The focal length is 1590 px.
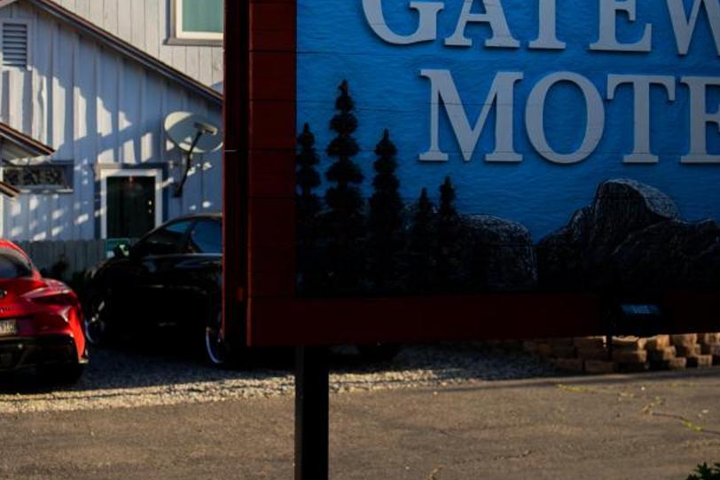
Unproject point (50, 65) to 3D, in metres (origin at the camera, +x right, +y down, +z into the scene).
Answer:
(-4.45, -2.51, 22.82)

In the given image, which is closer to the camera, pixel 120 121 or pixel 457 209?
pixel 457 209

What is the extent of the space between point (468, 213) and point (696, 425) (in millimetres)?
7817

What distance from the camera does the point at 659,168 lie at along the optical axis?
646cm

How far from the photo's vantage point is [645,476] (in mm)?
10911

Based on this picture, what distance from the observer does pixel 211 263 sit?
18.0m

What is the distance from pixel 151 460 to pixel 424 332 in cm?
647

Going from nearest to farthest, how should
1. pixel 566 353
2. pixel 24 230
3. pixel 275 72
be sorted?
pixel 275 72 → pixel 566 353 → pixel 24 230

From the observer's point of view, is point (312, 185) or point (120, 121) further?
point (120, 121)

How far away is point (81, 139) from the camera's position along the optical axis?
23.1 m

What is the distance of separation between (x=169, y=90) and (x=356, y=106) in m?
18.0

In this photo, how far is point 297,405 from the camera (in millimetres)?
6282

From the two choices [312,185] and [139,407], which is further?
[139,407]

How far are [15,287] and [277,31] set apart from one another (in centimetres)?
1051

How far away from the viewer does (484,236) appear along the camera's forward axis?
243 inches

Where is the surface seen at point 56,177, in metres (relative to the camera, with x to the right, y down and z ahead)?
(-4.36, -0.90, 22.82)

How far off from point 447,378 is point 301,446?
10.7 metres

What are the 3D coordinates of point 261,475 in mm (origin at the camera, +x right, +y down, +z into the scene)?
(-702, 1662, 11456)

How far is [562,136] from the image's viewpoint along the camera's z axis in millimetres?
6306

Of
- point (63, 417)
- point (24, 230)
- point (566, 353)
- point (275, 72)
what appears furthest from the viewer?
point (24, 230)

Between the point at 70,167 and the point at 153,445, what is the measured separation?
1086cm

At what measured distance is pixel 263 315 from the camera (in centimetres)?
584

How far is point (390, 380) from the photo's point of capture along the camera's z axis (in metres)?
16.8
